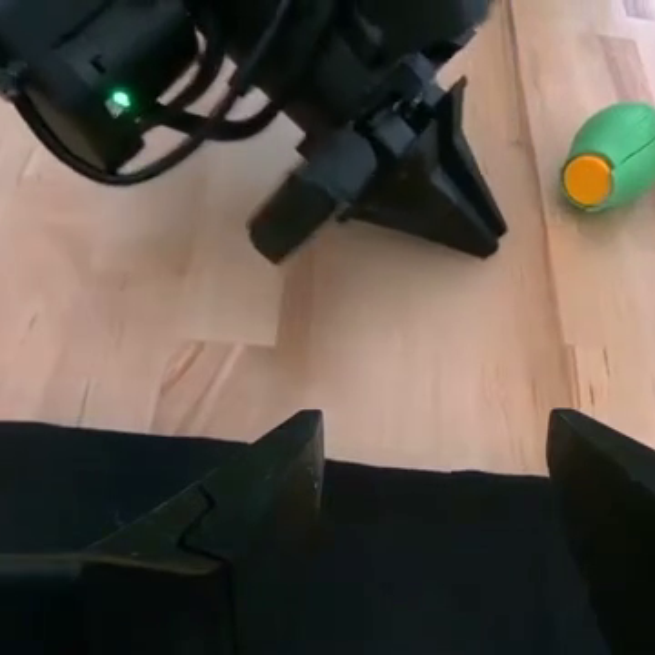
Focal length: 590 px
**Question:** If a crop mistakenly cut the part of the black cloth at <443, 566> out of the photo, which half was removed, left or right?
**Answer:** Right.

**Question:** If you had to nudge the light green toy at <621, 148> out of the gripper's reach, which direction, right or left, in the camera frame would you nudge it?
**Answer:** Right.

